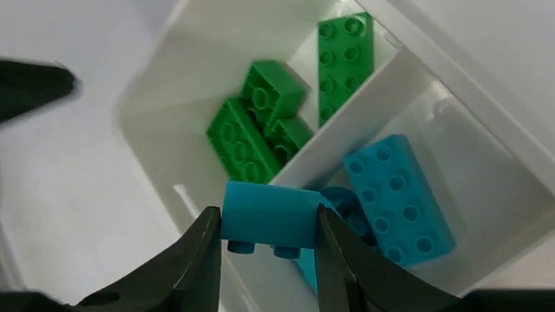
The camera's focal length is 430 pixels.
If a cursor that belongs on the cyan lego @ (405, 217) sat on the green brick @ (246, 157) instead, which way would it be off, right or left?
left
For a person standing where the camera is and facing the same way, which hand, left or right, is nearer to the cyan lego @ (405, 217)?
right
Sorting by position in the frame with the lowest in the image listed first, which of the cyan lego @ (405, 217) or the green brick @ (246, 157) comes first?
the cyan lego
